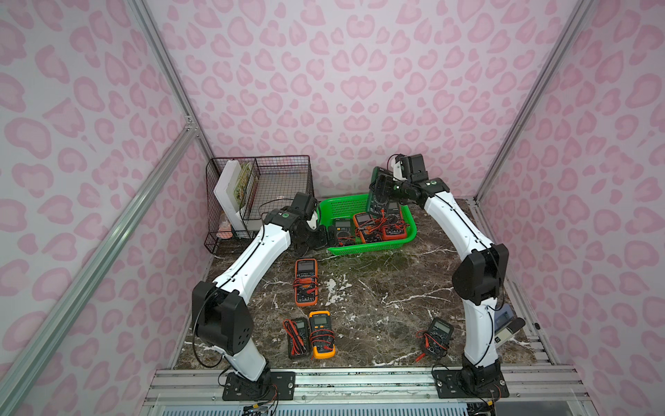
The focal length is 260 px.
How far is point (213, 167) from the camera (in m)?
1.073
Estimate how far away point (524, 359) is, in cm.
79.5
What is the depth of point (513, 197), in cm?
105.0
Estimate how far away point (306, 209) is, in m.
0.678
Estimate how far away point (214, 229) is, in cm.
107.4
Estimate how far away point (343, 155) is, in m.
1.094
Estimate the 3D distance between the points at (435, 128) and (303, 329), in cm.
87.4
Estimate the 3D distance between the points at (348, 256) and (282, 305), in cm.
30.8
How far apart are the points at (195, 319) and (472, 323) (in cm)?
60.1
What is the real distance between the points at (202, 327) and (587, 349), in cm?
100.8
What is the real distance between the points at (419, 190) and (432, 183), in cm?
4.1
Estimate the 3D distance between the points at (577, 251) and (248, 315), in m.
0.923
